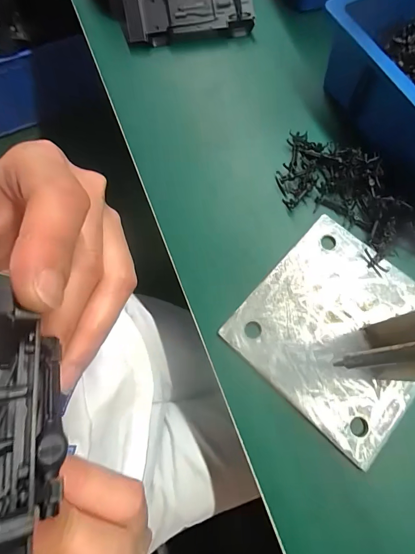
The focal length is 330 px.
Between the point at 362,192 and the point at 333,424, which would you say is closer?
the point at 333,424

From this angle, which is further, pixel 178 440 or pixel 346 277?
pixel 178 440

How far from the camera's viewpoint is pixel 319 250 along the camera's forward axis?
15.16 inches

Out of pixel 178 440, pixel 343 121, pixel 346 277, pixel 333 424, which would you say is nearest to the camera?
pixel 333 424

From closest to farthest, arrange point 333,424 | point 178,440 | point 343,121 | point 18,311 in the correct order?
1. point 18,311
2. point 333,424
3. point 343,121
4. point 178,440

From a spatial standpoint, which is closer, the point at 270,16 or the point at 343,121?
the point at 343,121

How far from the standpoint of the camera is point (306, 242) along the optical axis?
387 mm

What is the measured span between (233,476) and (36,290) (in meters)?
0.472

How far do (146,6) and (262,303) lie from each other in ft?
1.607

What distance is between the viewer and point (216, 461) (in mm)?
490

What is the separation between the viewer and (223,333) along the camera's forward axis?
1.213 ft

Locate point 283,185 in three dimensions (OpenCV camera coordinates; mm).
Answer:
(103, -123, 412)

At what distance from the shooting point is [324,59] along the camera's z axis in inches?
17.92

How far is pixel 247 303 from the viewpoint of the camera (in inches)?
14.81

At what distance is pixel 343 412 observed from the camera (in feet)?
1.104

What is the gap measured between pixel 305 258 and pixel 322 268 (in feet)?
0.076

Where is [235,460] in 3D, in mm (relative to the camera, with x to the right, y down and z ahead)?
(46, 251, 487)

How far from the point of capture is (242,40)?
0.498m

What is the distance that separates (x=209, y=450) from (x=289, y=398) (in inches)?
8.28

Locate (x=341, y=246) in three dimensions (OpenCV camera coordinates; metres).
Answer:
(0.166, -0.039, 0.384)

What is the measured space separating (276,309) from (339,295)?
0.075 meters

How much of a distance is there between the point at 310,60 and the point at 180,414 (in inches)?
22.85

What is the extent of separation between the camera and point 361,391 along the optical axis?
33.9 centimetres
